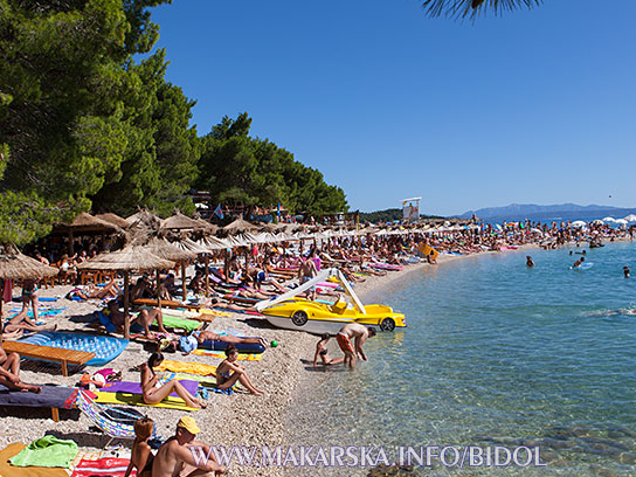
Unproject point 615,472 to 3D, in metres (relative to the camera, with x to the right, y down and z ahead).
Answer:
(3.91, 3.09, 6.58)

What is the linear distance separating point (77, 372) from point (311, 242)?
1124 inches

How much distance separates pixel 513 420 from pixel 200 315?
7612 mm

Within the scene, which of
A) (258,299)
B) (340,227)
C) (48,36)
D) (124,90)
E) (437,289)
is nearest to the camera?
(48,36)

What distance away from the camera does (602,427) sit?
8013mm

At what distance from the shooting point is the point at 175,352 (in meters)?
10.3

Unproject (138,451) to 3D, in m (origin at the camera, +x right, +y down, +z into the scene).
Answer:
(-1.81, 2.16, 4.95)

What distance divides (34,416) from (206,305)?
8.92m

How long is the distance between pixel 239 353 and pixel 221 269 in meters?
10.6

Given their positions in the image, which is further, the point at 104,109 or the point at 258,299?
the point at 258,299

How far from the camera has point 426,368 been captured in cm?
1091

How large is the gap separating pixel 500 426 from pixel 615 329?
32.9ft

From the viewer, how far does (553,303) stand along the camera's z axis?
2082 cm

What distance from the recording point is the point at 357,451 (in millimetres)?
7000

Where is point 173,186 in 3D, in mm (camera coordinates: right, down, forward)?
(-7779, -2783, 26717)

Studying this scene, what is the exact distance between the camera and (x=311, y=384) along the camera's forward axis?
9.98 meters

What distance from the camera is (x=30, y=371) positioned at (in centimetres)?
806

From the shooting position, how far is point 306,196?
50.9 m

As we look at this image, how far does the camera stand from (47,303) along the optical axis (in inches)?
538

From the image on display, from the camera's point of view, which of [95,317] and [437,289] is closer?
[95,317]

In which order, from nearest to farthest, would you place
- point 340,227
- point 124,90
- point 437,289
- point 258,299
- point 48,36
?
point 48,36 → point 124,90 → point 258,299 → point 437,289 → point 340,227

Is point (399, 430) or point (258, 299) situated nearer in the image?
point (399, 430)

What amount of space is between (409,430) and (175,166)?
22.2 meters
